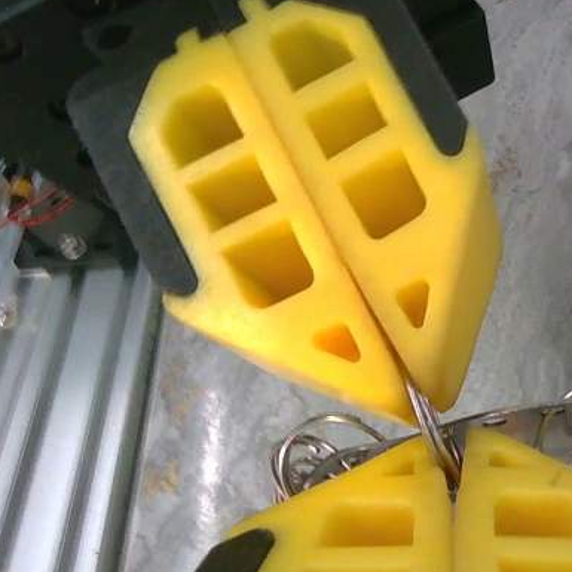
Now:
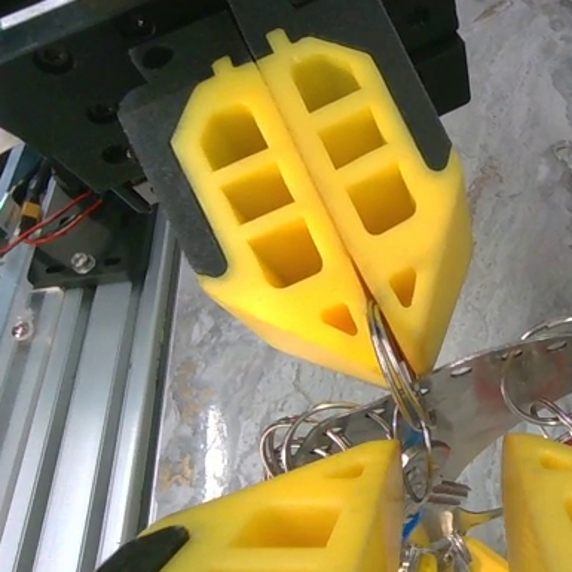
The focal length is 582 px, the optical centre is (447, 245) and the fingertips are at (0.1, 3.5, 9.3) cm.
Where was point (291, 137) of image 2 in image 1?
[272, 122]
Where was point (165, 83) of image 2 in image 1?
[121, 65]
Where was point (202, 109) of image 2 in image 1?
[164, 93]
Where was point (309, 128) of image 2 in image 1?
[293, 110]
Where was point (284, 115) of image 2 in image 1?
[262, 95]
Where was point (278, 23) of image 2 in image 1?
out of view
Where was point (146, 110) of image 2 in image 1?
[98, 98]
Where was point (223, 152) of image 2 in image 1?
[191, 144]
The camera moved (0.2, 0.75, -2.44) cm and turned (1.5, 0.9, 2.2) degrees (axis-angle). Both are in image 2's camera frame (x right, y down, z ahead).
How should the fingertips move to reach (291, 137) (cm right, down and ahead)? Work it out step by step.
In image 1: (272, 122)
Lens distortion: small
Corrected for the turn = (272, 122) rotated by (-1.5, -0.9, -2.2) degrees = (259, 144)
Shift in x = 259 − 291 = -32 px
Pixels from centre = 259 − 447 = -188 px
Depth = (focal length × move right − pixels from centre × move ahead) / shift = (582 × 0.2 − (-188) × (-2.44)) / (-32) = (116.4 − 458.72) / (-32) = -342.32 / (-32) = 10.7 cm
Right of the camera = (x − centre x) × depth / focal length = (291 − 447) × 10.7 / 582 = -2.9 cm
Down from the camera = (y − centre y) × depth / focal length = (137 − 245) × 10.7 / 582 = -2.0 cm
From the fingertips = (right, down, depth) − fingertips = (-2.9, -2.0, 10.7) − (0.1, 3.5, 9.3) = (-3.0, -5.5, 1.4) cm
Would the fingertips close on that exact spot? no
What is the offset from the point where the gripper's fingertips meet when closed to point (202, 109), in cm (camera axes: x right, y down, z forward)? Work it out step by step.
In image 1: (164, 93)
Lens distortion: small
Corrected for the turn = (164, 93) rotated by (-1.5, -0.9, -2.2) degrees = (149, 119)
Shift in x = 149 − 202 = -53 px
Pixels from centre = 149 − 447 = -298 px
Depth = (focal length × move right − pixels from centre × move ahead) / shift = (582 × 0.2 − (-298) × (-2.44)) / (-53) = (116.4 − 727.12) / (-53) = -610.72 / (-53) = 11.5 cm
Right of the camera = (x − centre x) × depth / focal length = (202 − 447) × 11.5 / 582 = -4.8 cm
Down from the camera = (y − centre y) × depth / focal length = (109 − 245) × 11.5 / 582 = -2.7 cm
From the fingertips = (right, down, depth) − fingertips = (-4.8, -2.7, 11.5) − (0.1, 3.5, 9.3) = (-4.9, -6.2, 2.2) cm
Would the fingertips close on that exact spot? no
